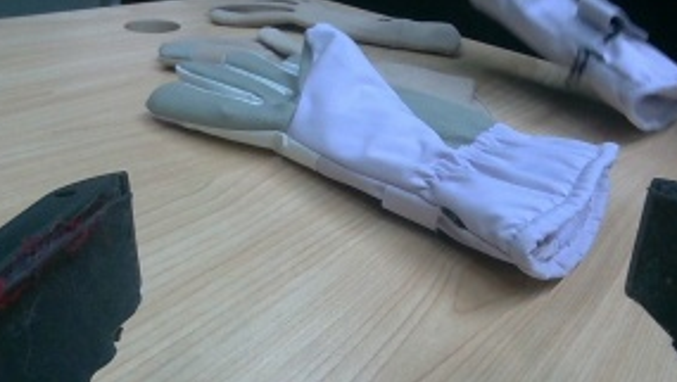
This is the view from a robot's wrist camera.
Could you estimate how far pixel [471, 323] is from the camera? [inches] 7.2 inches
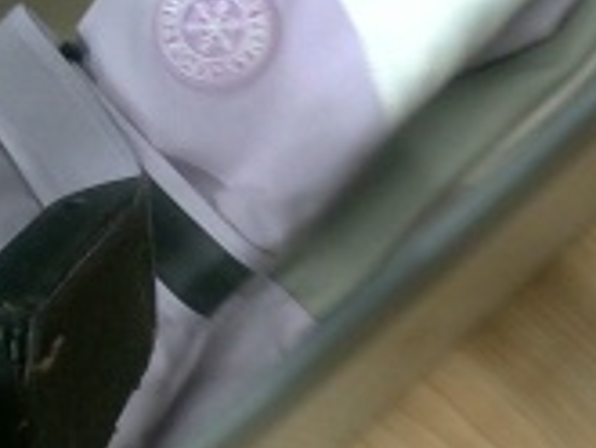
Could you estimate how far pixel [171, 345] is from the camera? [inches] 7.2 inches
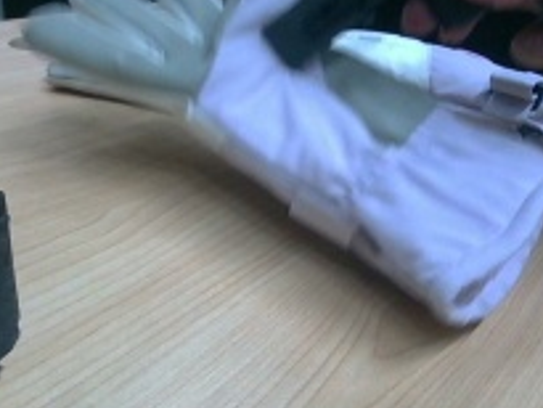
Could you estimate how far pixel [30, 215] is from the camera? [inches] 9.4 inches
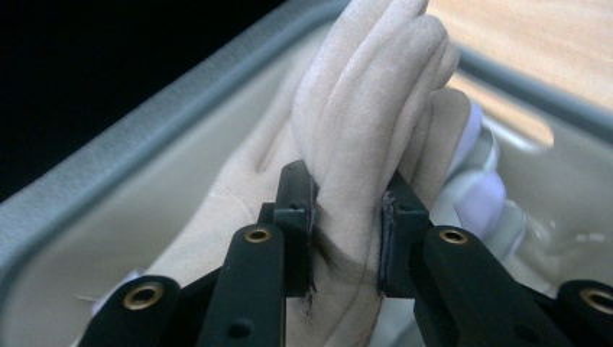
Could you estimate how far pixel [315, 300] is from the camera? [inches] 3.4 inches
